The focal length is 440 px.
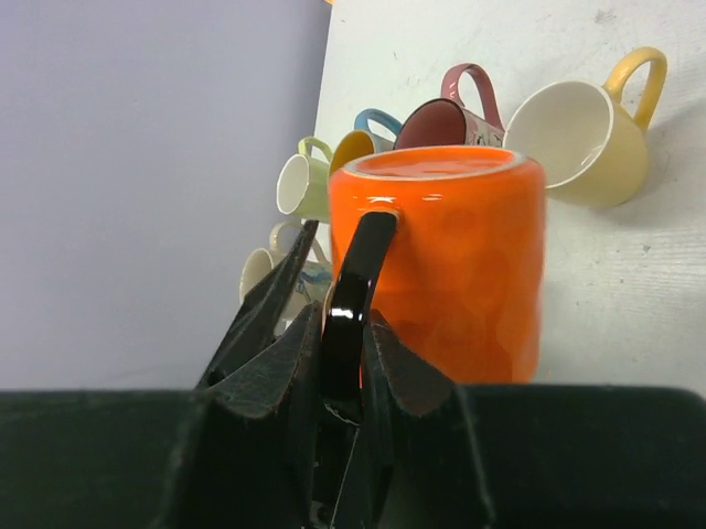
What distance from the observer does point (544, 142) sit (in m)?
0.345

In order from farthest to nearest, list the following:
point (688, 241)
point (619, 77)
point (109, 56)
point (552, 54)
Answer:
point (109, 56), point (552, 54), point (688, 241), point (619, 77)

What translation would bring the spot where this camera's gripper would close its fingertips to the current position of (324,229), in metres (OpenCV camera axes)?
(-0.038, -0.071, 0.538)

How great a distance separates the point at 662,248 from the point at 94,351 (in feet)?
2.195

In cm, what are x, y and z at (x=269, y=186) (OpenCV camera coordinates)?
(-14.2, -13.3, 76.2)

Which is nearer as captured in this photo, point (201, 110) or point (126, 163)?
point (126, 163)

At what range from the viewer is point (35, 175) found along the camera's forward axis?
1.808ft

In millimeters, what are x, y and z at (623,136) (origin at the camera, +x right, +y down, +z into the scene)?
(182, -85, 287)

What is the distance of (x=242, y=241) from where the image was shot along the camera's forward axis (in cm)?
73.4

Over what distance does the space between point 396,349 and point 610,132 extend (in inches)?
9.92

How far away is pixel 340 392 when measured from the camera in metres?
0.124

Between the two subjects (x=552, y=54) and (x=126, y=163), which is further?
(x=126, y=163)

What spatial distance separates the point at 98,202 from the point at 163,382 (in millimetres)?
283

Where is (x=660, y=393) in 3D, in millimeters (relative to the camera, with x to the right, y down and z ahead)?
(25, 11, 35)

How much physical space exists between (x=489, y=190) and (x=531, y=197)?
0.020m

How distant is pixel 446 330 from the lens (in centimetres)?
14.9

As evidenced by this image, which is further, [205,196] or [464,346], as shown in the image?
[205,196]

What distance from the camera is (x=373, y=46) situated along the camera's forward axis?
666mm

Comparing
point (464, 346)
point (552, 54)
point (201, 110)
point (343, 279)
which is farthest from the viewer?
point (201, 110)

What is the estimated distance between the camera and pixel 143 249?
63.6 centimetres

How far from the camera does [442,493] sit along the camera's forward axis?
0.133 ft

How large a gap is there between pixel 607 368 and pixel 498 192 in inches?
11.07

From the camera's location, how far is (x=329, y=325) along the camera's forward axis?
0.121 meters

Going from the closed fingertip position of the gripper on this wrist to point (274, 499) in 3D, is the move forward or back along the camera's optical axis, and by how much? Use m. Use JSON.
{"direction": "back", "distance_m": 0.089}

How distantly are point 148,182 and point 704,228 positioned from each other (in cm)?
65.0

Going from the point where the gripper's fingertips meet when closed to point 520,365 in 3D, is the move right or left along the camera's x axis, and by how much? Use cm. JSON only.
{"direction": "right", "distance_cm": 6.7}

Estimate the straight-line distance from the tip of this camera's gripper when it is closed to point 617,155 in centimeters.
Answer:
24.6
